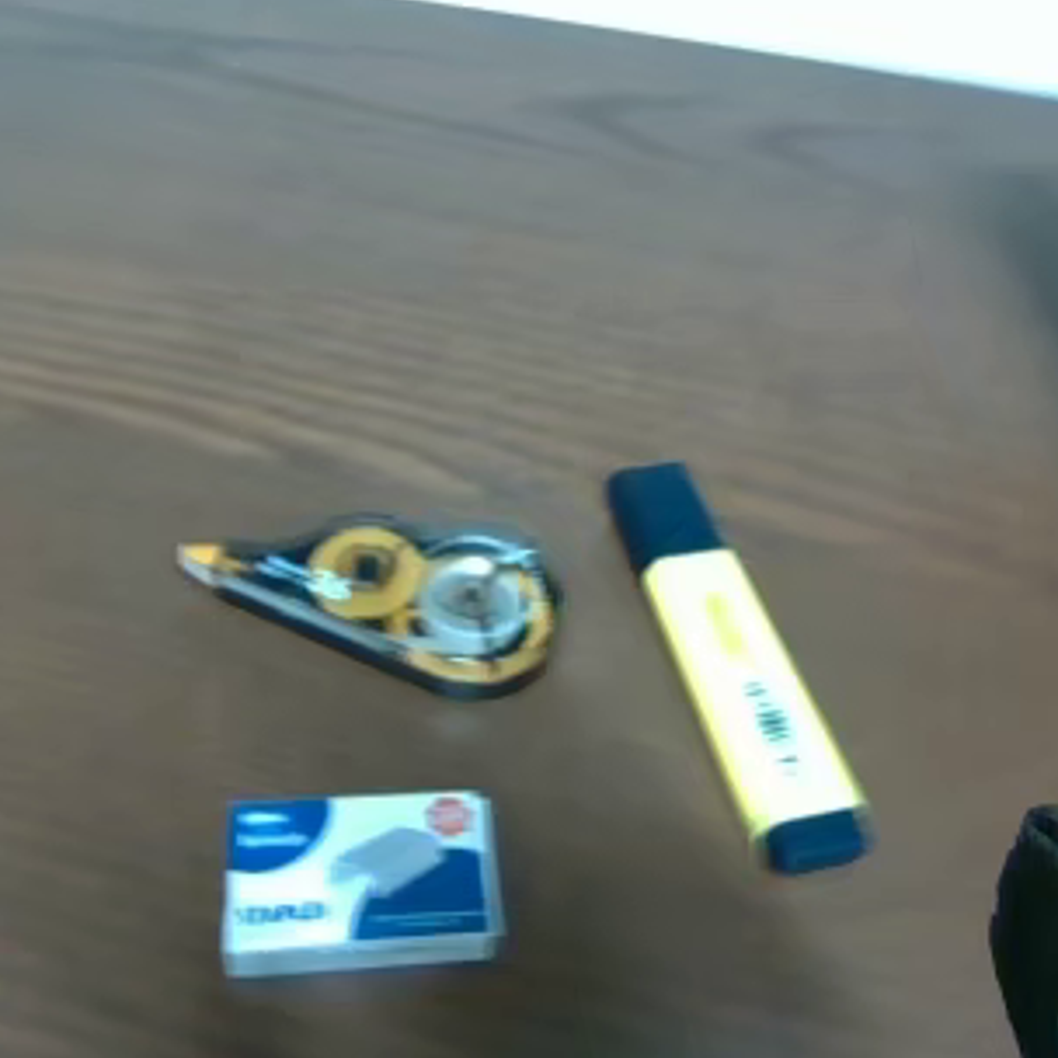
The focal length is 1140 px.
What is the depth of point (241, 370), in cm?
35.6
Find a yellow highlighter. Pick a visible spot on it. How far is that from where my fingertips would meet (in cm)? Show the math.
Where the fingertips would meet: at (462, 868), depth ~ 9.5 cm
Yellow highlighter: at (791, 781), depth ~ 24.8 cm
Forward = object depth - fingertip depth = 24.8 - 9.5 = 15.3 cm
Right of the fingertips ~ 7.1 cm
Down from the fingertips ~ 3.5 cm
Distance = sqrt(forward**2 + right**2 + down**2) = sqrt(15.3**2 + 7.1**2 + 3.5**2) = 17.2 cm
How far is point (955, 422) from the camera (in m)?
0.37
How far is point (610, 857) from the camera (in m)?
0.25
